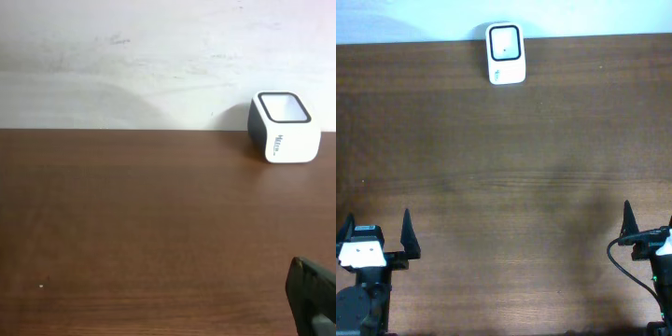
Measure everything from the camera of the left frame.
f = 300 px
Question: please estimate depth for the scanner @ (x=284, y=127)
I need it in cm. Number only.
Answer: 48.8

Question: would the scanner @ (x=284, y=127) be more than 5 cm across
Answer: yes

